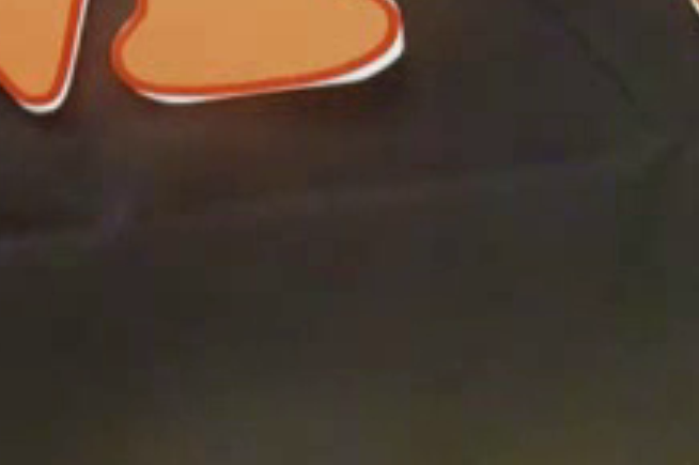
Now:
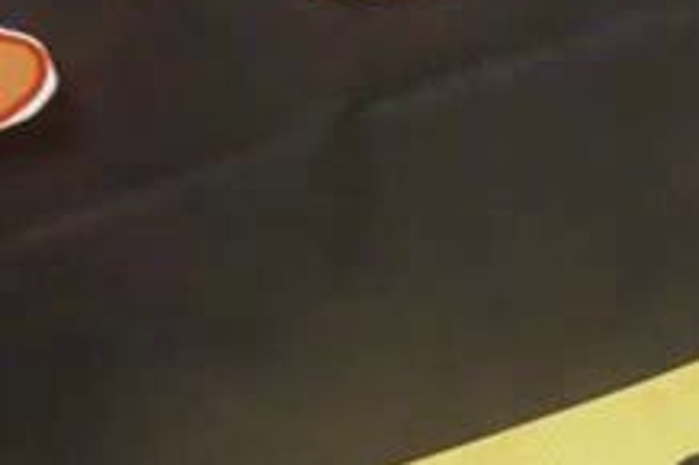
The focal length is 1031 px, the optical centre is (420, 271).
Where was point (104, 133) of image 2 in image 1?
[420, 112]
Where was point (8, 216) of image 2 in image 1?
[282, 177]
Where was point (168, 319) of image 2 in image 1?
[412, 314]
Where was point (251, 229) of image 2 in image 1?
[534, 240]
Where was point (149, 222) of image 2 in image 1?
[433, 213]
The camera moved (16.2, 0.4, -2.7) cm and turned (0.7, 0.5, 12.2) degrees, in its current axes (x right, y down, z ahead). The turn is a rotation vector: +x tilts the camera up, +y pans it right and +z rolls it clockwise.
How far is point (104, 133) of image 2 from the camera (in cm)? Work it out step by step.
In image 1: (420, 112)
Lens distortion: too large to triangulate
Depth by eye ≈ 57.8 cm
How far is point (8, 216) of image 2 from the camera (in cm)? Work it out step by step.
In image 1: (282, 177)
Lens distortion: too large to triangulate
Depth by eye ≈ 59.5 cm
